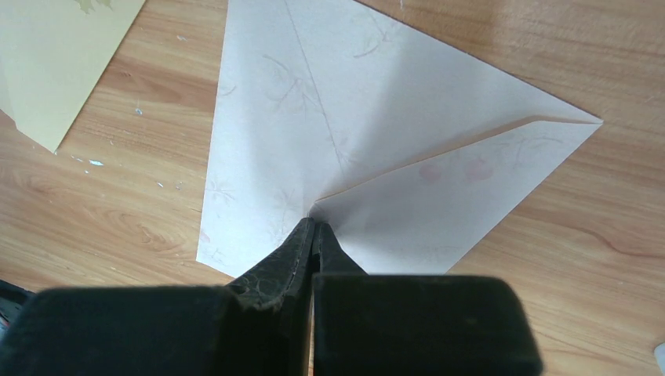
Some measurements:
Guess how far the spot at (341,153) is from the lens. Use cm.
~12.4 cm
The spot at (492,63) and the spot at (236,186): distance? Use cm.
~11.0 cm
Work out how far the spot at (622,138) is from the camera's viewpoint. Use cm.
~9.3 cm
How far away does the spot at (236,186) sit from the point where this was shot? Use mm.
~151 mm
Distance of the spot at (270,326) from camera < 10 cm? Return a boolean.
true
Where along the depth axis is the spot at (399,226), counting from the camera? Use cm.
~13.6 cm
